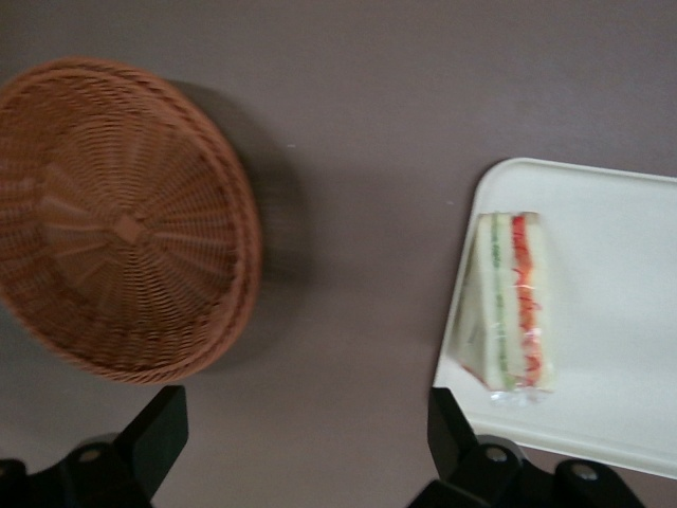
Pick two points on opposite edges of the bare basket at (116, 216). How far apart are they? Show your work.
Actual size ≈ 28.0 cm
Edge pixels: (131, 68), (131, 381)
Size in the image = 381 − 68 = 313 px
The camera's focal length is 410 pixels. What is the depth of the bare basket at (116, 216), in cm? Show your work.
Distance from the camera = focal length × actual size / size in the image = 410 × 28.0 / 313 = 36.7 cm
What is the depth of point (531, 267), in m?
0.34
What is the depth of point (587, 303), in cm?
35.7
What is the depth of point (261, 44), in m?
0.34
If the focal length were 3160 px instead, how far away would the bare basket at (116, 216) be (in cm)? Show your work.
Distance from the camera = focal length × actual size / size in the image = 3160 × 28.0 / 313 = 282.7 cm
